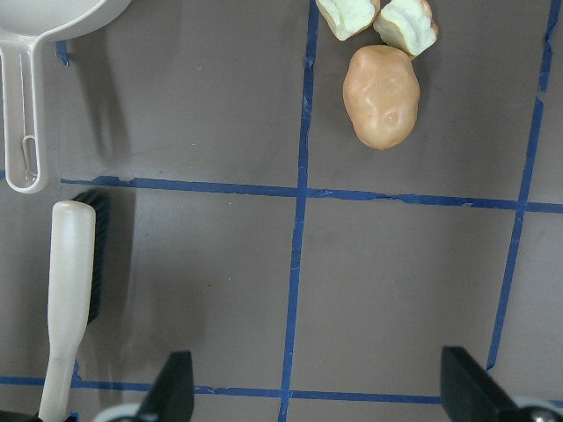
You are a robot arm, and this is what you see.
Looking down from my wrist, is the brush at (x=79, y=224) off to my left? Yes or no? yes
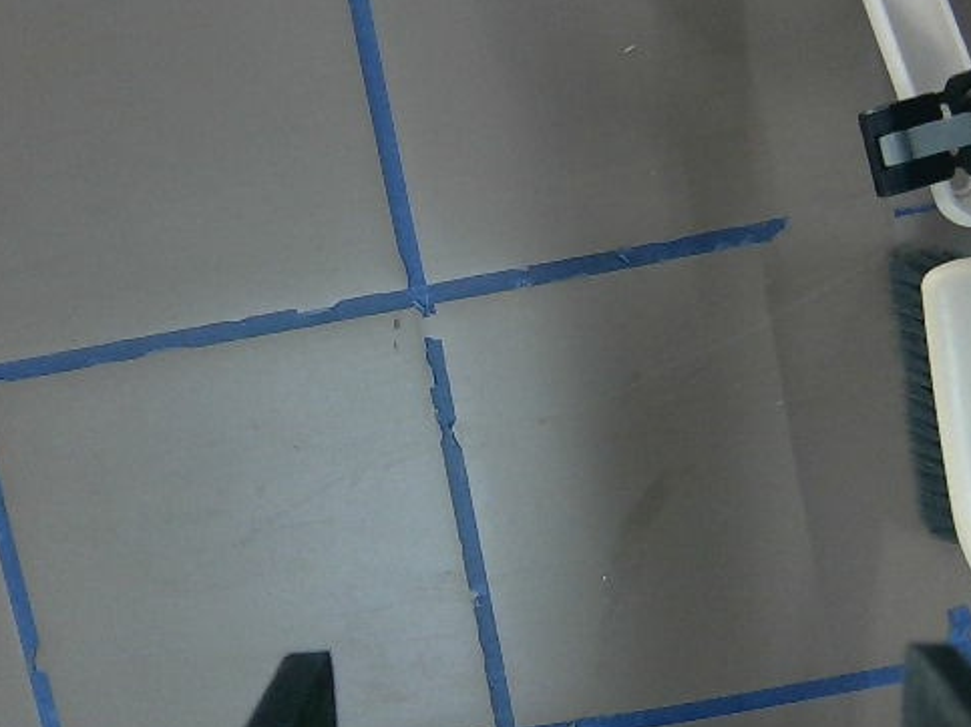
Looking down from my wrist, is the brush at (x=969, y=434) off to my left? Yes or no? no
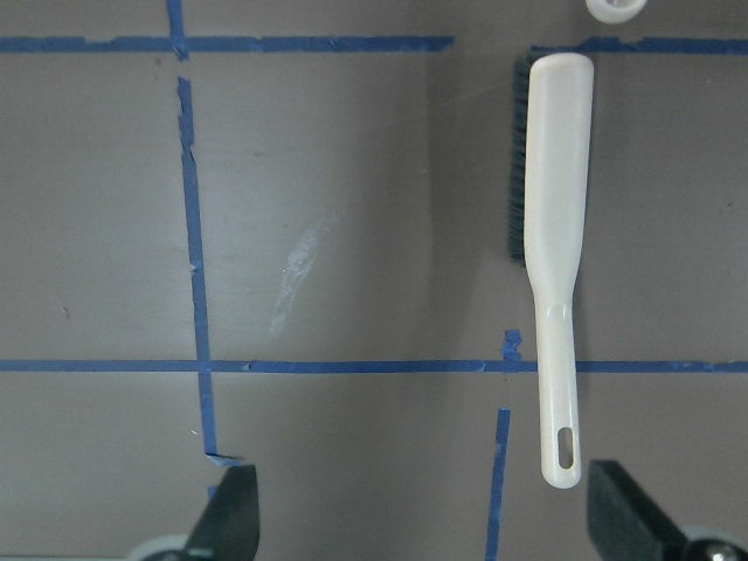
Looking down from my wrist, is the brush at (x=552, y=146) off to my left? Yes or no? no
